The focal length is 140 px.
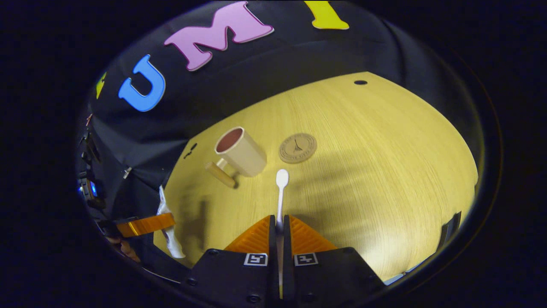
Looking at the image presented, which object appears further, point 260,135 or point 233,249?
point 260,135

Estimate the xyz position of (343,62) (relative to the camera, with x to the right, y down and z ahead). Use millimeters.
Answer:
(299, -466, 399)

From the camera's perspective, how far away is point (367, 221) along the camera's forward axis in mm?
145

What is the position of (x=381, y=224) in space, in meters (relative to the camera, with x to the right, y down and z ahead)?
(0.155, 0.109, 0.130)

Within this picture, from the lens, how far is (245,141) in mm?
249

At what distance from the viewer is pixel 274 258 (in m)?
0.07

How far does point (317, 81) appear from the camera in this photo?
0.50 metres

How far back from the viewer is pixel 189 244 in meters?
0.25

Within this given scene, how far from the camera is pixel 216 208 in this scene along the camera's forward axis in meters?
0.29

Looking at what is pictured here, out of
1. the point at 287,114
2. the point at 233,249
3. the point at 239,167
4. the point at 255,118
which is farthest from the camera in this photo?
the point at 255,118

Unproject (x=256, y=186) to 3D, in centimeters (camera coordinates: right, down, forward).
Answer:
(-3.8, 7.0, 28.8)

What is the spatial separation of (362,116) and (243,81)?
45.4 centimetres

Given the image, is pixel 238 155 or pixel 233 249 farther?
pixel 238 155

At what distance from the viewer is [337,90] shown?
40.0cm

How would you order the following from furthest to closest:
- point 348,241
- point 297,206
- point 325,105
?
1. point 325,105
2. point 297,206
3. point 348,241

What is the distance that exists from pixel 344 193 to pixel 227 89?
570 millimetres

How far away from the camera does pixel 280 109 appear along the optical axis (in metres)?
0.47

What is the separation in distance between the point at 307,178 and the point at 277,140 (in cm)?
15.9

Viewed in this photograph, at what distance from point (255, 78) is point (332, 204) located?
54.4cm

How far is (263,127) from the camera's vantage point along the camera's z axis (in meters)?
0.43

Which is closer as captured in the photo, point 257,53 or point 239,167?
point 239,167

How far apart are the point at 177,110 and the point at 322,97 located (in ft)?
2.08

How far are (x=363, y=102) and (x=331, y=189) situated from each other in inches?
12.03
